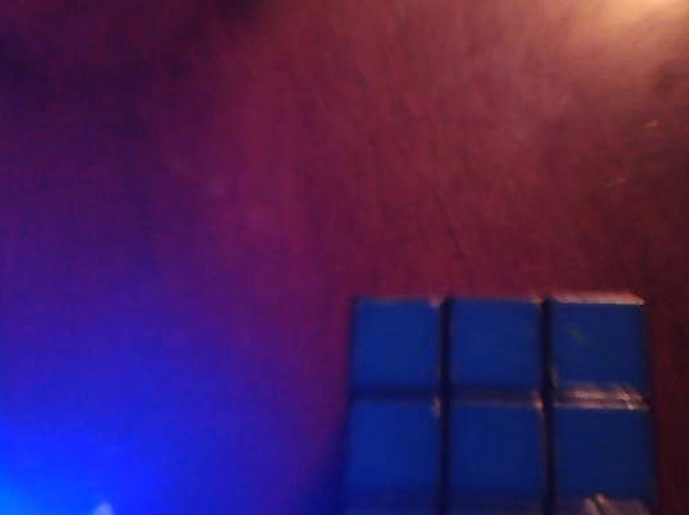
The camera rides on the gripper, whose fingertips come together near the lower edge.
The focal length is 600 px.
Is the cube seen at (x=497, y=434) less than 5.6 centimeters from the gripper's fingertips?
Yep
